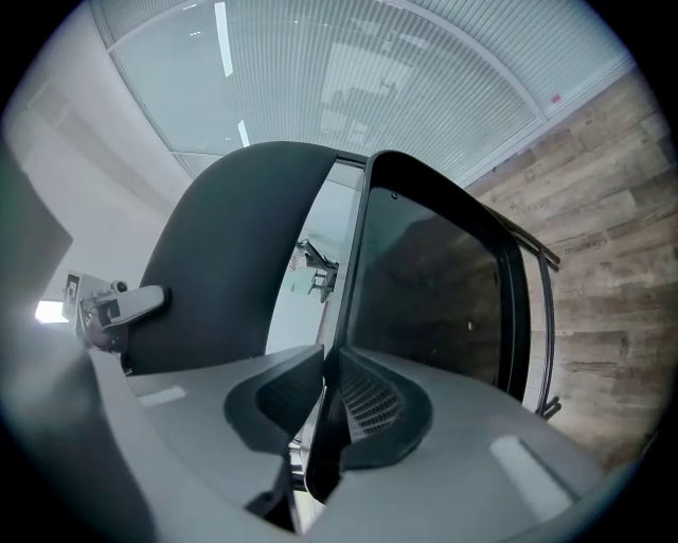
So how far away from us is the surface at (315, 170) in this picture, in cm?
Depth: 20.3 centimetres.
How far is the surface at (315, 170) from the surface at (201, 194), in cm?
Approximately 16.5 centimetres.
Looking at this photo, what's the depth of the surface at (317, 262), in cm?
Around 237.9 centimetres.
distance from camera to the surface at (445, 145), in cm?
About 64.8 centimetres.
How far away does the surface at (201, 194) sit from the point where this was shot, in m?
Estimated at 0.172 metres.
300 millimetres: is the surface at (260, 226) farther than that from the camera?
No
